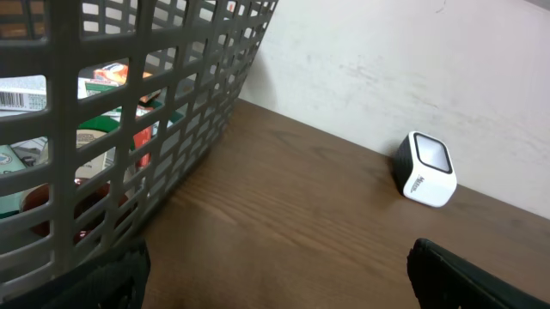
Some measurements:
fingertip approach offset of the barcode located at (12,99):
202 millimeters
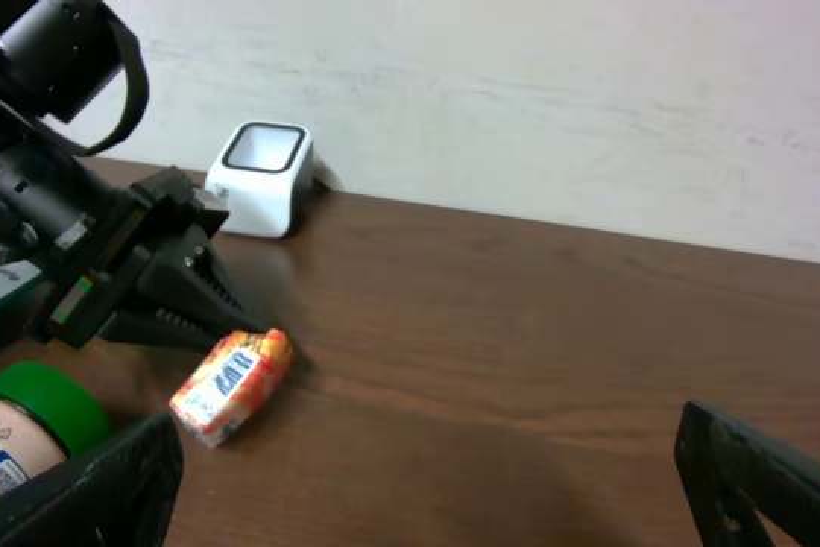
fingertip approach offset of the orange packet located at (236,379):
139 millimeters
